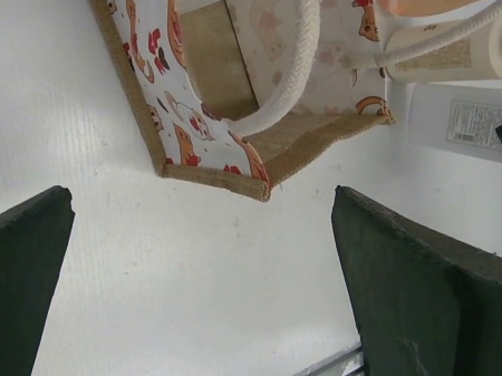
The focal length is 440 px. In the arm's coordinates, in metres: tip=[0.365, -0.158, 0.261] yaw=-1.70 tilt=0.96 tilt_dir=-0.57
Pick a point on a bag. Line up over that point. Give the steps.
Bag: at (210, 132)
Where the gripper would land: (54, 151)
Offset right in the picture ≈ 0.066 m
Offset up in the picture ≈ 0.018 m
Picture right, in the arm's axes = (cos(yaw), sin(yaw)) = (cos(-1.70), sin(-1.70)) = (-0.129, -0.992)
Picture up, in the arm's axes = (-sin(yaw), cos(yaw)) = (0.992, -0.129)
Move = offset right · picture right + offset up · picture up = 0.066 · (-0.129, -0.992) + 0.018 · (0.992, -0.129) = (0.009, -0.068) m
Target = tip + move = (0.365, -0.158) + (0.009, -0.068) = (0.374, -0.226) m
Distance to move = √(0.009² + (-0.068)²) = 0.069 m
Lined up before the move (within 0.02 m)? 0.069 ≥ 0.02, so no
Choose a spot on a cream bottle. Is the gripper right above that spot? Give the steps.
Cream bottle: at (493, 54)
Where the gripper would land: (54, 151)
Offset right in the picture ≈ 0.400 m
Offset up in the picture ≈ 0.094 m
Picture right, in the arm's axes = (cos(yaw), sin(yaw)) = (cos(-1.70), sin(-1.70)) = (-0.129, -0.992)
Picture up, in the arm's axes = (-sin(yaw), cos(yaw)) = (0.992, -0.129)
Move = offset right · picture right + offset up · picture up = 0.400 · (-0.129, -0.992) + 0.094 · (0.992, -0.129) = (0.042, -0.409) m
Target = tip + move = (0.365, -0.158) + (0.042, -0.409) = (0.407, -0.567) m
Distance to move = √(0.042² + (-0.409)²) = 0.411 m
Lined up (within 0.02 m)? 0.411 ≥ 0.02, so no
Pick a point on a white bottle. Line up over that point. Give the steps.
White bottle: at (453, 118)
Where the gripper would land: (54, 151)
Offset right in the picture ≈ 0.411 m
Offset up in the picture ≈ 0.029 m
Picture right, in the arm's axes = (cos(yaw), sin(yaw)) = (cos(-1.70), sin(-1.70)) = (-0.129, -0.992)
Picture up, in the arm's axes = (-sin(yaw), cos(yaw)) = (0.992, -0.129)
Move = offset right · picture right + offset up · picture up = 0.411 · (-0.129, -0.992) + 0.029 · (0.992, -0.129) = (-0.024, -0.411) m
Target = tip + move = (0.365, -0.158) + (-0.024, -0.411) = (0.341, -0.569) m
Distance to move = √((-0.024)² + (-0.411)²) = 0.412 m
Lined up before the move (within 0.02 m)? 0.412 ≥ 0.02, so no
